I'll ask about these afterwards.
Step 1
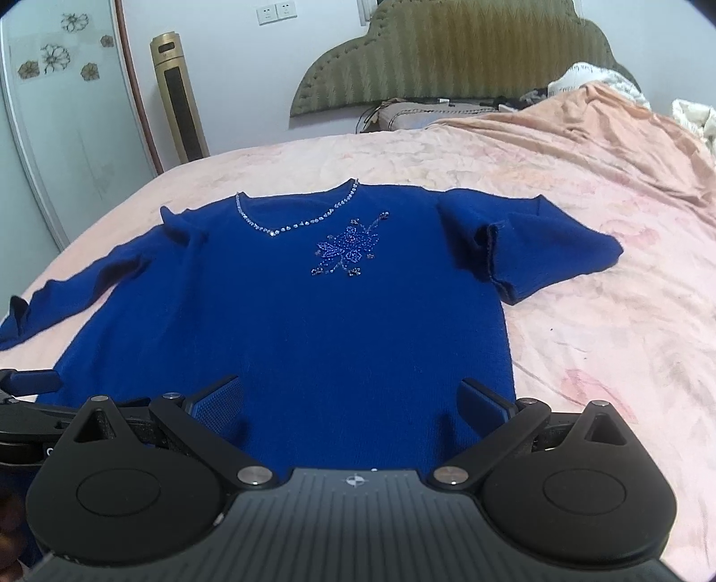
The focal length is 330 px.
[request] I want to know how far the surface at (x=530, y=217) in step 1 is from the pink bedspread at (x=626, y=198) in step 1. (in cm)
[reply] 24.5
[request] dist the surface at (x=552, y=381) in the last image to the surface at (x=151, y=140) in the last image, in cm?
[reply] 181.9
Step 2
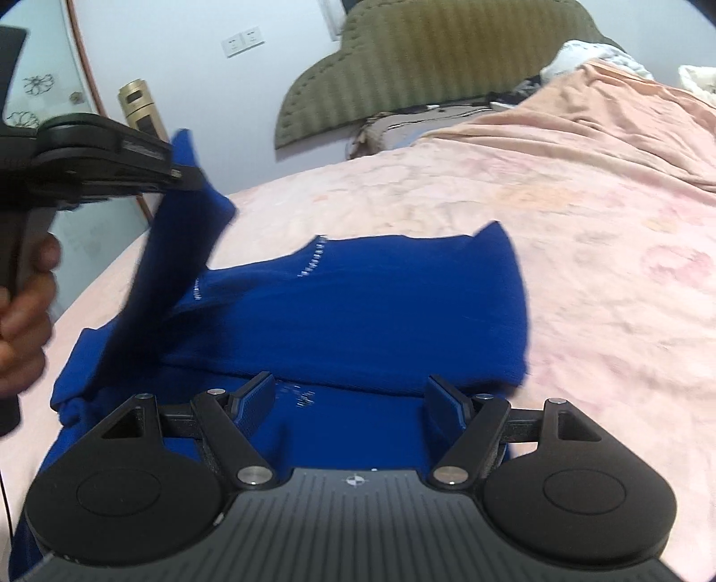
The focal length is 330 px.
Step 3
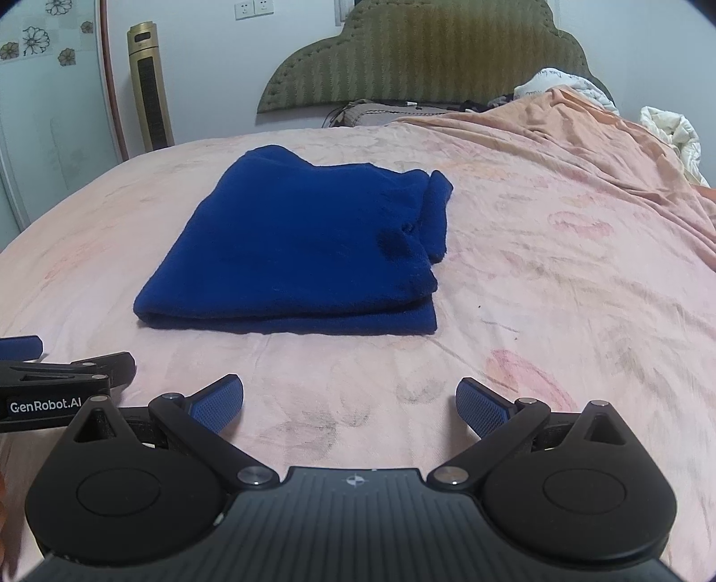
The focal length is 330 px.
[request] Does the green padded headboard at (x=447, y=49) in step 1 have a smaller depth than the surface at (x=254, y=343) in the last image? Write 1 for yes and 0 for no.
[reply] 0
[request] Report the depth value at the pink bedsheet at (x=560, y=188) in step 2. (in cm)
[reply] 31.9
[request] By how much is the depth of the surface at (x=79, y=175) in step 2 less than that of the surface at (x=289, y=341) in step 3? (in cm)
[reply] 11.1
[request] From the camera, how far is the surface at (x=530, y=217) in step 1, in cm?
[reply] 25.3
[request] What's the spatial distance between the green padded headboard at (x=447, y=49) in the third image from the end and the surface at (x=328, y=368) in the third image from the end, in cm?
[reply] 156.1
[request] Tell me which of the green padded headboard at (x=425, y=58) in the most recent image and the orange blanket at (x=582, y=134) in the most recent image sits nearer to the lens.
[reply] orange blanket
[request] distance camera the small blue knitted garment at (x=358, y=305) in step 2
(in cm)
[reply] 25.2
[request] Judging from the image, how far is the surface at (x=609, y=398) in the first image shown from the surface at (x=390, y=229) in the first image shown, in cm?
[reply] 25.4
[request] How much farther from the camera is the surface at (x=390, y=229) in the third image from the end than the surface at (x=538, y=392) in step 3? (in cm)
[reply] 18.1
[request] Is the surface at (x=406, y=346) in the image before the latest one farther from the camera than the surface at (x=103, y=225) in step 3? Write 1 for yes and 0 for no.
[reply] 0
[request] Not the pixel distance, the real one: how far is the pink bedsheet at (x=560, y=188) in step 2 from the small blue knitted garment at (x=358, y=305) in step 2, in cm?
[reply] 27.8
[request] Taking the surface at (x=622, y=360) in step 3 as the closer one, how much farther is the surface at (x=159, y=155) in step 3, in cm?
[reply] 52.3
